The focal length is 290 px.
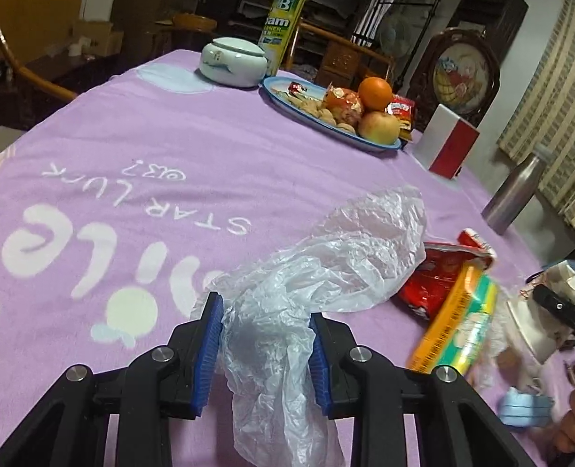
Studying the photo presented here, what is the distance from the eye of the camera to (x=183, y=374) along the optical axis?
69mm

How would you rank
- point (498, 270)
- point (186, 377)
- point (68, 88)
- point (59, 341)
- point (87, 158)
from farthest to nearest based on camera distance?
point (68, 88), point (498, 270), point (87, 158), point (59, 341), point (186, 377)

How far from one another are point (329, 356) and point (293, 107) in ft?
1.436

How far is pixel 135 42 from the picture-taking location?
1598mm

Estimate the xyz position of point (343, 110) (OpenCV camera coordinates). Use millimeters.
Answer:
(104, -220, 483)

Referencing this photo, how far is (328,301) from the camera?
123 millimetres

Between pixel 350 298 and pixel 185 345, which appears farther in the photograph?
pixel 350 298

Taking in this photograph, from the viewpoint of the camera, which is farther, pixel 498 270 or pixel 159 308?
pixel 498 270

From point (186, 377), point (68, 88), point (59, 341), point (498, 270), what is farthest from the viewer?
point (68, 88)

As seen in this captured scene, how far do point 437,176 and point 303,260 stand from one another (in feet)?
1.824

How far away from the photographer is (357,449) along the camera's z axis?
0.164 feet

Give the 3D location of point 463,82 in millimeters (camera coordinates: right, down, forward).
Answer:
(447, -365, 549)

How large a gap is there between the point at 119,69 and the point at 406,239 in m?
2.379

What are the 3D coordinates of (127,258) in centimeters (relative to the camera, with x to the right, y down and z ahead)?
(-10.3, 1.7, 16.7)

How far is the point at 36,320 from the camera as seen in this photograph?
110mm

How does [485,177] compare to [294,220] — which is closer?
[294,220]

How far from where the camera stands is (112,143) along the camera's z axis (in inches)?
9.52

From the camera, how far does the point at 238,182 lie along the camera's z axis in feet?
0.893

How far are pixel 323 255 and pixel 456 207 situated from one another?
0.458 metres

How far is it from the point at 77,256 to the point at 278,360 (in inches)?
5.71

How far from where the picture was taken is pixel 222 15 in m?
3.207

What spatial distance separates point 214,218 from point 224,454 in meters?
0.170

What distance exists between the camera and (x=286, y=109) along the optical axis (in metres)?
0.461
